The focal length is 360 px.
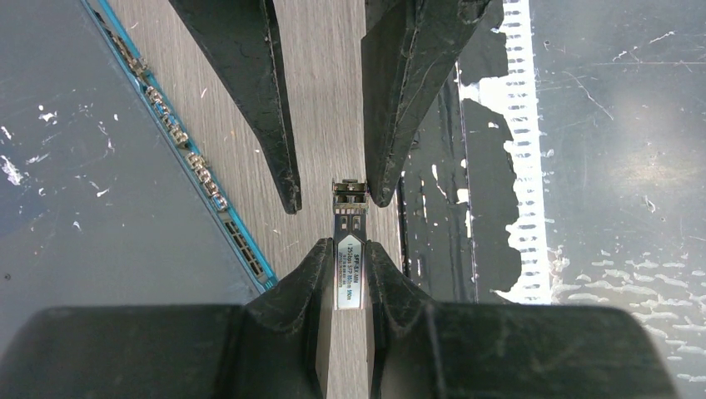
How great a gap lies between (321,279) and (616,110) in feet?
1.14

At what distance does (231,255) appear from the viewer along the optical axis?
29.8cm

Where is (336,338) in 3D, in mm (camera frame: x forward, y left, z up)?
(339, 15, -129)

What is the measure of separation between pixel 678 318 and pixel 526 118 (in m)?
0.23

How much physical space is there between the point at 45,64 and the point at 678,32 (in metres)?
0.55

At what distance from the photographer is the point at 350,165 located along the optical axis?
0.34 metres

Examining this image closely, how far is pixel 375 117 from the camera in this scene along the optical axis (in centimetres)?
11.8

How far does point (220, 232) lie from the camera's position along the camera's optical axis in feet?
0.98

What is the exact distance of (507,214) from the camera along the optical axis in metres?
0.33

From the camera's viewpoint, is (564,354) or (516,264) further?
(516,264)

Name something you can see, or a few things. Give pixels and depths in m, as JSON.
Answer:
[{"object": "tabletop", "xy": [325, 100], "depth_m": 0.336}, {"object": "plug", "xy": [350, 278], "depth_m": 0.144}]

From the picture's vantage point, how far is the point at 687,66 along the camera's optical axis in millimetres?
316

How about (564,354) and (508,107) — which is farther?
(508,107)

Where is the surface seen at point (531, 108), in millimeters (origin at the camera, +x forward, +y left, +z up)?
(325, -163, 85)

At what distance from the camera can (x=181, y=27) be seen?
341 mm

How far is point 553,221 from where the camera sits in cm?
32.5

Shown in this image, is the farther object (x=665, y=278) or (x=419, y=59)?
(x=665, y=278)

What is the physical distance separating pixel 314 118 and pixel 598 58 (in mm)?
263
